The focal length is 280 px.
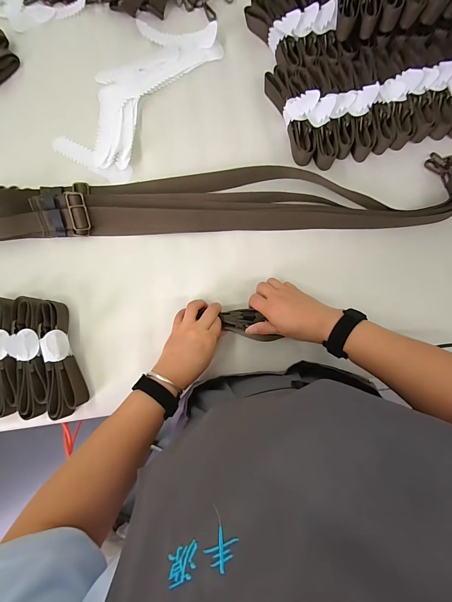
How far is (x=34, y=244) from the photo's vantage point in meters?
0.541

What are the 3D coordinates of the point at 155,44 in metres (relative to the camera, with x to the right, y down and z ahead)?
(-0.152, -0.551, 0.612)

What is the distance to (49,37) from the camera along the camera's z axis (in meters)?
0.621

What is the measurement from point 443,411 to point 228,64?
0.705m

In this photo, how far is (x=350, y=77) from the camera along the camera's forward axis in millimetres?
530

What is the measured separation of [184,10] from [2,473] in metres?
2.185

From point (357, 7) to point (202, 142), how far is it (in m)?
0.358

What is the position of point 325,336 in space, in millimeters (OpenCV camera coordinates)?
(134, 47, 383)

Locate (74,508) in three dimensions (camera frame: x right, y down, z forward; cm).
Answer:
(-15.4, 21.1, 29.0)

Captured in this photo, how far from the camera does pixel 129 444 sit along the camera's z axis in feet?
1.112

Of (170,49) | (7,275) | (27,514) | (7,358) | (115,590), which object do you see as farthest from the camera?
(170,49)

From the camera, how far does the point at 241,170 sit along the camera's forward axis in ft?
1.797

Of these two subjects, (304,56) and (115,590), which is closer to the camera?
(115,590)

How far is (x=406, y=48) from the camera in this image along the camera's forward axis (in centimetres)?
53.3

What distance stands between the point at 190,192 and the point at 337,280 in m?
0.322

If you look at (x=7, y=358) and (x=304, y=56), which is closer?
(x=7, y=358)

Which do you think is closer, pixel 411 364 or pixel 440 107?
pixel 411 364

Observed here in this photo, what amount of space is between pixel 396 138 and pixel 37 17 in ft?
2.634

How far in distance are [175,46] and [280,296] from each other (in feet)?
1.909

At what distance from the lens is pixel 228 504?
163 mm

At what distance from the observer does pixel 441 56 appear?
0.515m

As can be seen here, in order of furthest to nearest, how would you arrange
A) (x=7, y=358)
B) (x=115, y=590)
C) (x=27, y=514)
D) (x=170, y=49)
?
(x=170, y=49)
(x=7, y=358)
(x=27, y=514)
(x=115, y=590)

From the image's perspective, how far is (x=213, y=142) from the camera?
0.563m
